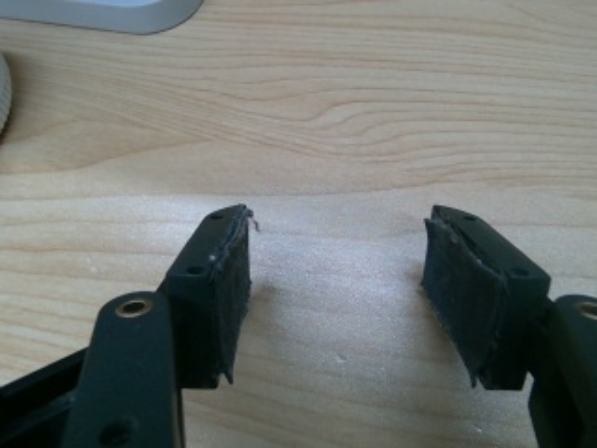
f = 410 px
Measure the spot at pixel (452, 75) to the spot at pixel (230, 402), straight line. Use inches.
Answer:
5.2 inches
What distance is the spot at pixel (215, 420) from the camera at, in inches?
Answer:
3.8 inches
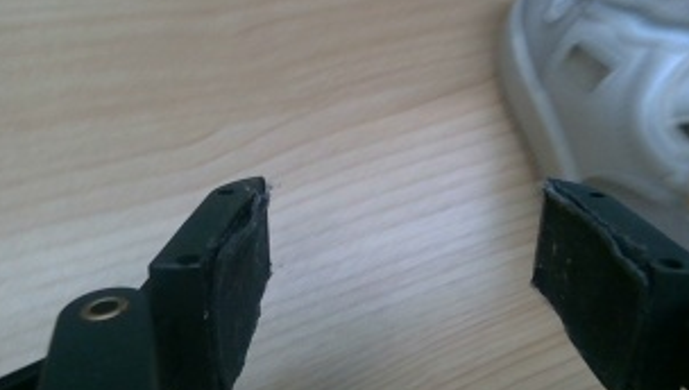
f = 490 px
Measure the spot at pixel (84, 28) to the spot at pixel (551, 134), straight line. Use inches.
Answer:
7.2 inches
What distance is the spot at pixel (683, 327) from the camera at, in inches?
Answer:
2.7 inches
